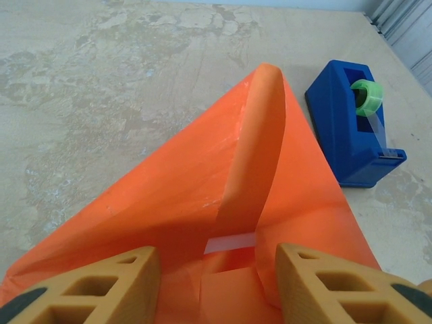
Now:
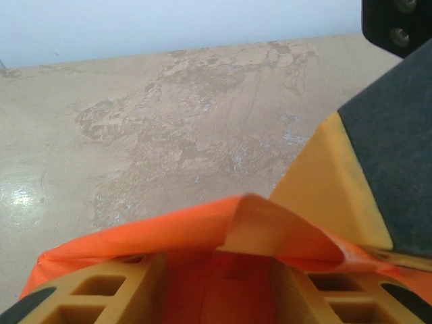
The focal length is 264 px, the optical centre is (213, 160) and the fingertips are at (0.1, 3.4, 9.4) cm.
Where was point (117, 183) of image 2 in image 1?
[51, 155]
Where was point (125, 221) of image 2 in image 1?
[66, 198]
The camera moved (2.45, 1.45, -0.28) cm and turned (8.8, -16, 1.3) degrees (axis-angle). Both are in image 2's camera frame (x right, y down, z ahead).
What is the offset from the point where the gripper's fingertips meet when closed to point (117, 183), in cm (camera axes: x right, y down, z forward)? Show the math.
Match in image 1: (51, 155)
Lens distortion: small
With the camera's turn undone = (51, 155) rotated by (-8.8, 16, -1.3) degrees = (139, 197)
Shift in x = 139 - 117 = 22 px
Pixels from centre = 139 - 213 = -74 px
Depth = (focal length * move right - pixels from centre * move ahead) / shift = (264 * 2.45 - (-74) * (-0.28)) / 22 = (646.8 - 20.72) / 22 = 626.08 / 22 = 28.5 cm
Right of the camera = (x - centre x) * depth / focal length = (117 - 213) * 28.5 / 264 = -10.4 cm
Down from the camera = (y - centre y) * depth / focal length = (183 - 160) * 28.5 / 264 = 2.5 cm
Offset = (right, down, depth) - fingertips = (-10.4, 2.5, 28.5) - (0.1, 3.4, 9.4) = (-10.5, -0.9, 19.1) cm
Is that point where the fingertips would close? no
